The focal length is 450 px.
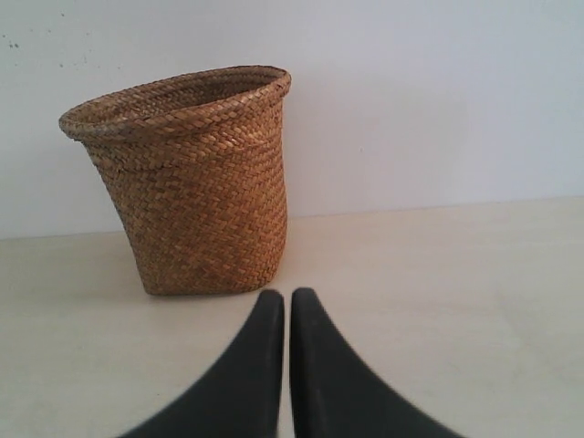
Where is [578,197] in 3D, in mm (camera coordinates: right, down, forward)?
(410, -5, 648)

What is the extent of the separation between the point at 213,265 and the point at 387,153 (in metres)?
0.305

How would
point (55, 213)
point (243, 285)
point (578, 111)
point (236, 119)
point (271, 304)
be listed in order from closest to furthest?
point (271, 304) < point (236, 119) < point (243, 285) < point (578, 111) < point (55, 213)

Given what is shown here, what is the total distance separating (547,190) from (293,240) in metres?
0.371

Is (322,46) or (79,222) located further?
(79,222)

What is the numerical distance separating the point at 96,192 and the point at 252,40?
1.205ft

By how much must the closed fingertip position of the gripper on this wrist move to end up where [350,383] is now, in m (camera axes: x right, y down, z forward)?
(0.010, -0.002, -0.046)

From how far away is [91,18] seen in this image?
0.636 metres

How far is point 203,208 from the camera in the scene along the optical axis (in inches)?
19.15

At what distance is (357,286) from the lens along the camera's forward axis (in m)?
0.519

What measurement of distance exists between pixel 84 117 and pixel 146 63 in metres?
0.155

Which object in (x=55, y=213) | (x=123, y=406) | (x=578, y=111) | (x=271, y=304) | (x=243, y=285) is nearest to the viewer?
(x=271, y=304)

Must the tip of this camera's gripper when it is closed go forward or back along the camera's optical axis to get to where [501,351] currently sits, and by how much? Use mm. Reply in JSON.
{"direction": "forward", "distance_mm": 273}

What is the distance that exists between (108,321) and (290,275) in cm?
22.1

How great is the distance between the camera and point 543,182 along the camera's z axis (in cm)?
64.6

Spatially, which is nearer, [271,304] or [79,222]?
[271,304]

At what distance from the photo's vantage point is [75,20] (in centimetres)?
64.1

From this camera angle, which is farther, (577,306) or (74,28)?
(74,28)

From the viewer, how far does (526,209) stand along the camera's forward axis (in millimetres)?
638

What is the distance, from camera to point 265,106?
1.565 feet

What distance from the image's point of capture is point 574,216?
1.964 ft

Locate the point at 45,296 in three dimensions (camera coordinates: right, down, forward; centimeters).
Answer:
(-32.9, 12.7, 60.9)

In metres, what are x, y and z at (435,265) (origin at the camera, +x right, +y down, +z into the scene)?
(0.172, 0.077, 0.535)

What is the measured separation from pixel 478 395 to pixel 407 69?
41.4 centimetres

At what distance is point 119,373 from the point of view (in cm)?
43.9

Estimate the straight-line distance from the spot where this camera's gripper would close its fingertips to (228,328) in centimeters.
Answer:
38.1

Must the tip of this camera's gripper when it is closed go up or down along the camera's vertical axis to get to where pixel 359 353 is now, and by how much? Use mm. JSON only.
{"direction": "down", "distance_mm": 109}
